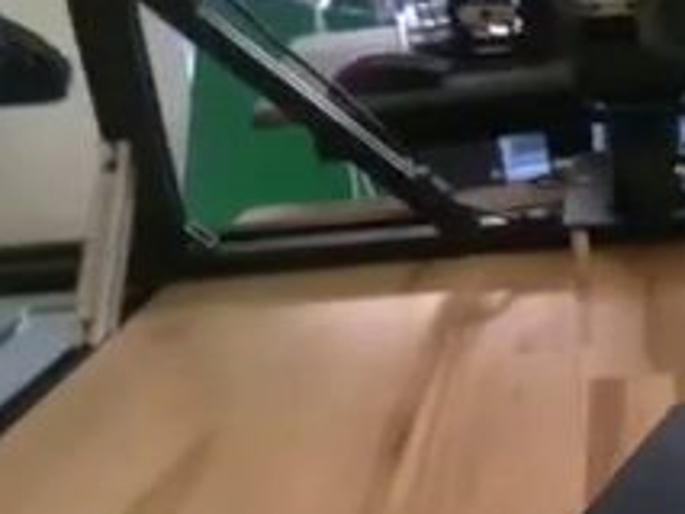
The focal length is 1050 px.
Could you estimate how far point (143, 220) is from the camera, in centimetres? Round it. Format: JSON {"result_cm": 80}
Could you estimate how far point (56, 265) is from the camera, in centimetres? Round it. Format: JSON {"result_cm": 86}
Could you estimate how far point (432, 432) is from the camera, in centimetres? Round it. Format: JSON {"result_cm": 52}
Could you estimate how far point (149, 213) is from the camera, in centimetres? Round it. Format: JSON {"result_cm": 80}
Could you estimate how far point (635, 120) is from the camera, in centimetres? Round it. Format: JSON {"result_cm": 72}
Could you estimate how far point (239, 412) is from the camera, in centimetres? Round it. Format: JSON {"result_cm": 59}
